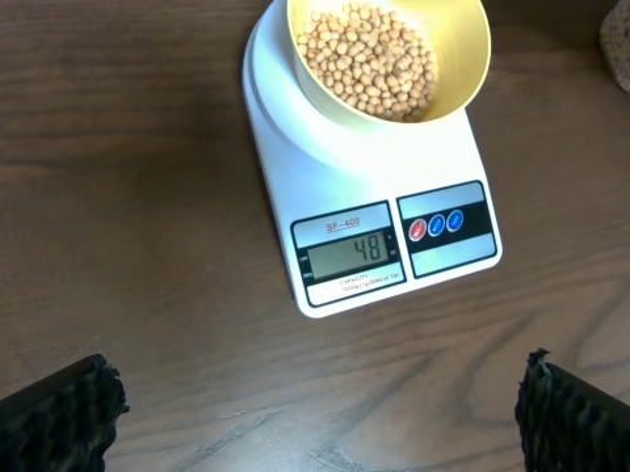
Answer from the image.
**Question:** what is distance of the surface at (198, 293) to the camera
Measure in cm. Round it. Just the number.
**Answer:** 27

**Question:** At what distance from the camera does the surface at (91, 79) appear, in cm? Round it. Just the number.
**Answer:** 28

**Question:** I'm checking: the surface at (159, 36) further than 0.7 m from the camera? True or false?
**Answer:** False.

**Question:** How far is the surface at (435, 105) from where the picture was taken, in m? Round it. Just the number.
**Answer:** 0.26

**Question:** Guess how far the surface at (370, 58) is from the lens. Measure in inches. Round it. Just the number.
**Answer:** 11

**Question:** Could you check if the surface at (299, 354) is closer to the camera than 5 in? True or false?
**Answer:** False.

